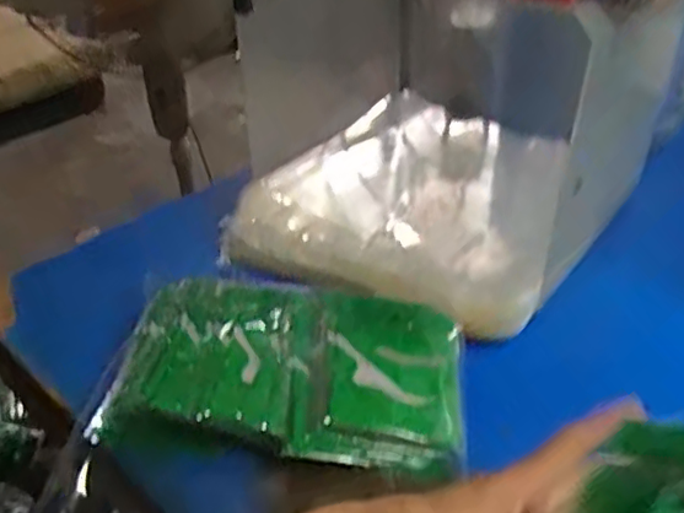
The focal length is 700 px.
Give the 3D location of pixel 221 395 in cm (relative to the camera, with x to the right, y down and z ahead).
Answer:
(-9.4, 10.9, 54.7)

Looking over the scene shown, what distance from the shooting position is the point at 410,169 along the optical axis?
2.848ft

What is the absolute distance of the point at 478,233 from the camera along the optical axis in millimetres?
908

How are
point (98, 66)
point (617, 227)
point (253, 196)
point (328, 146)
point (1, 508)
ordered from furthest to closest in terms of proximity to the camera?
point (98, 66) > point (1, 508) > point (328, 146) > point (253, 196) > point (617, 227)

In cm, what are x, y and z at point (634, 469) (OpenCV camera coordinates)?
(13.3, 9.7, 32.0)

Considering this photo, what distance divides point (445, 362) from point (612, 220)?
0.25 m

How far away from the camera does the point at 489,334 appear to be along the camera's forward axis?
2.040 feet

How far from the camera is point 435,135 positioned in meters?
0.93

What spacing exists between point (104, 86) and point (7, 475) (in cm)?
163.7

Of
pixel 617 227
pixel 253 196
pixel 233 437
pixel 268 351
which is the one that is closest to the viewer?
pixel 233 437

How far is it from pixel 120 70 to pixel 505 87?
1921mm

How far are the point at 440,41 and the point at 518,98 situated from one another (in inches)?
5.14

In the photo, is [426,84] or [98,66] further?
[98,66]

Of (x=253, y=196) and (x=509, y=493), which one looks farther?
(x=253, y=196)

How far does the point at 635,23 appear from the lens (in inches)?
20.45

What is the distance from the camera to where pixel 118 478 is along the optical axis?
528 millimetres

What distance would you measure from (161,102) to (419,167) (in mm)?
767

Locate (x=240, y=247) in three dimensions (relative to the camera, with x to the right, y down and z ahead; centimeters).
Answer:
(-10.6, -1.0, 73.2)

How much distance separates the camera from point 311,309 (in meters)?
0.60

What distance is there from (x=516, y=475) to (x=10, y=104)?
106.66 inches

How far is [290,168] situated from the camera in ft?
2.71

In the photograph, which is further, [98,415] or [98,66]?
[98,66]

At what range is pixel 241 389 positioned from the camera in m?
0.55
